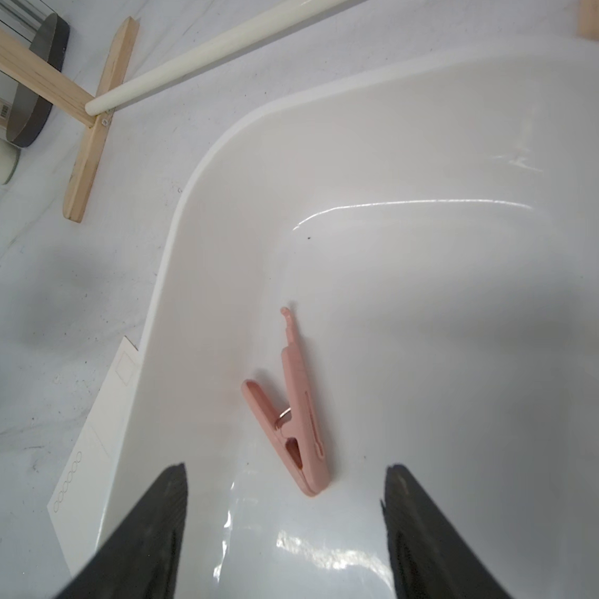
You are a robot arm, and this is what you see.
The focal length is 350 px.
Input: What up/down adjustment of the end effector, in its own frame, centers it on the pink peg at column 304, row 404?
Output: Move 29 mm down.
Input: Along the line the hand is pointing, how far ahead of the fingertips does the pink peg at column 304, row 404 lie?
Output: Approximately 58 mm.
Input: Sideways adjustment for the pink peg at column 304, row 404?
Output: Looks like 8 mm right.
